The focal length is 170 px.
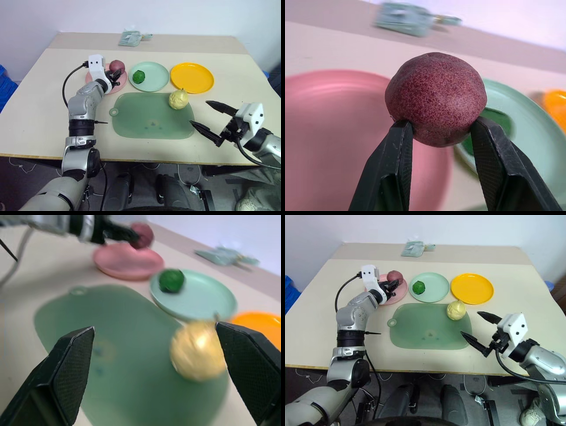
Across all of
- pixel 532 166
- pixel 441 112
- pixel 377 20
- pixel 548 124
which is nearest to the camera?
pixel 532 166

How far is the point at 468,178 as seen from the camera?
0.180m

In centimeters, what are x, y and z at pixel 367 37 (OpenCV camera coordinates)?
(-10.7, -12.7, 32.3)

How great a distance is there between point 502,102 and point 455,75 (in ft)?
0.750

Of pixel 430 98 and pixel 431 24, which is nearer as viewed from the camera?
pixel 430 98

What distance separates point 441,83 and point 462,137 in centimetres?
3.4

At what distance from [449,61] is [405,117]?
0.042 metres

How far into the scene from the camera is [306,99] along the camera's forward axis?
0.590 ft

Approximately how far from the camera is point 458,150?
190mm

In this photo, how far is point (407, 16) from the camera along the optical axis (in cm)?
41.1

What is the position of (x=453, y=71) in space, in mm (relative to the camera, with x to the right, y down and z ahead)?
(16, -19, 97)

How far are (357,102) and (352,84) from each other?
23mm

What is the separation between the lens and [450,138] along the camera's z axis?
0.099m

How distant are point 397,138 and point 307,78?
0.527 feet

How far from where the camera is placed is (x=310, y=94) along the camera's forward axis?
18.3 centimetres

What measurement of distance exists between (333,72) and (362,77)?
0.032m

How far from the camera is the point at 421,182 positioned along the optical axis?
0.521 feet

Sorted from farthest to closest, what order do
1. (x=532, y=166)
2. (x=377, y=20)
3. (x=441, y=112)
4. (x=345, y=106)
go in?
(x=377, y=20)
(x=345, y=106)
(x=441, y=112)
(x=532, y=166)

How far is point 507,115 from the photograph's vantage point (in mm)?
201

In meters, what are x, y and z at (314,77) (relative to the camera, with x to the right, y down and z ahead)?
(-0.120, -0.031, 0.187)

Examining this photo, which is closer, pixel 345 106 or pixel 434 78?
pixel 434 78

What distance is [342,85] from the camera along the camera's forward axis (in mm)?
203

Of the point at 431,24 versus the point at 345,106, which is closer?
the point at 345,106
